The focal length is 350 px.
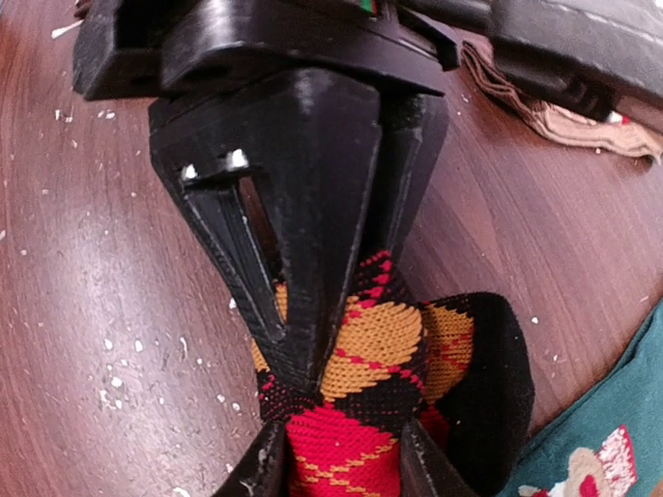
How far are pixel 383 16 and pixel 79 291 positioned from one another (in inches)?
5.61

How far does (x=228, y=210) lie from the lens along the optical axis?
3.52 inches

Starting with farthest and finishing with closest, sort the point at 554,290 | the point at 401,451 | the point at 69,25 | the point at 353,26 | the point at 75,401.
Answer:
the point at 69,25, the point at 554,290, the point at 75,401, the point at 401,451, the point at 353,26

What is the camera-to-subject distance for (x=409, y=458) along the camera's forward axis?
73 millimetres

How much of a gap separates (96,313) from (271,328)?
0.081 m

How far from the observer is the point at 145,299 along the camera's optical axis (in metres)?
0.120

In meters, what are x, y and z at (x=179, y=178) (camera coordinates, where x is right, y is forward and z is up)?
(-0.041, 0.084, 0.018)

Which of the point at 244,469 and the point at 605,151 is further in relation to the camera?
the point at 605,151

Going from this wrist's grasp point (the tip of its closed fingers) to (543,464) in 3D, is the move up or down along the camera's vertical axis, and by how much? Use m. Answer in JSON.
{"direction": "down", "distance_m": 0.035}

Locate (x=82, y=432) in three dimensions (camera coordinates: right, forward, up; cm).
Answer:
(-9.6, 9.6, -7.1)

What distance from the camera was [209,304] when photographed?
124 mm

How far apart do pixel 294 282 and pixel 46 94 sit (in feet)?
0.683

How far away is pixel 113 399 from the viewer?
104 millimetres

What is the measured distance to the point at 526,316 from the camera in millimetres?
142

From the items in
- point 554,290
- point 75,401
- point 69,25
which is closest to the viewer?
point 75,401

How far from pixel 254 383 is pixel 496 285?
0.358 ft

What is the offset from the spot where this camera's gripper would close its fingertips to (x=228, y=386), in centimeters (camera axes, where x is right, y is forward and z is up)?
(-4.0, 2.2, 0.5)

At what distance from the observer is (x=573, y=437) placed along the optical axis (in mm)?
113

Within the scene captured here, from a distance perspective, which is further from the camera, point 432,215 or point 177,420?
point 432,215

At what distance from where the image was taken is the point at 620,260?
165 millimetres

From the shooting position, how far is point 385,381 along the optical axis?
0.261ft

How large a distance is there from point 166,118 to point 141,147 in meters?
0.081

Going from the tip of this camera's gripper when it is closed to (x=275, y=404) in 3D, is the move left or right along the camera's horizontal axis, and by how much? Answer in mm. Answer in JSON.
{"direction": "left", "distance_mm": 19}

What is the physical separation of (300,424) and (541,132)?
20.4cm

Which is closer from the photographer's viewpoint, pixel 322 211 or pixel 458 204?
pixel 322 211

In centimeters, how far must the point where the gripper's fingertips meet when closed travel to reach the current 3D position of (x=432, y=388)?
3.6

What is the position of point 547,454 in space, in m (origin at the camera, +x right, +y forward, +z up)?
(0.087, 0.110, -0.086)
